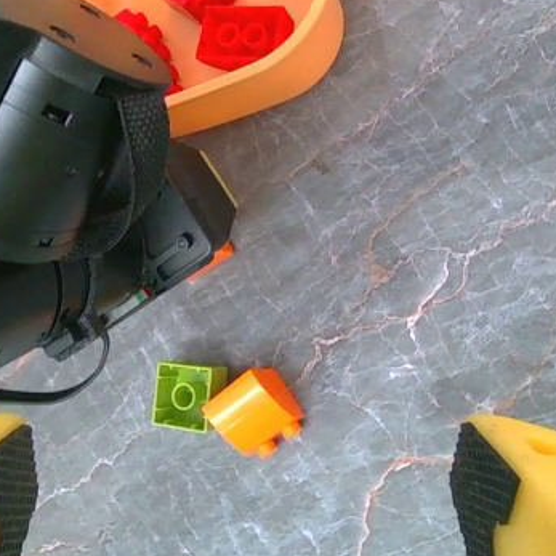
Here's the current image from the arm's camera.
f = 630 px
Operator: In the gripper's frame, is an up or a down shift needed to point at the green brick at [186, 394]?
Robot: You'd move down.
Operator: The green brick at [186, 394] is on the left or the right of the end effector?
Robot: That's left.
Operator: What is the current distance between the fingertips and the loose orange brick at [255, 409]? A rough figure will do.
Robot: roughly 8 inches
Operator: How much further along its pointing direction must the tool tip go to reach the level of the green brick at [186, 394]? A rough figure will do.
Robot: 7 inches.
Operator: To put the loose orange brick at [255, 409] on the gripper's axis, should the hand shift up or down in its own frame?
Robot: The gripper should go down.
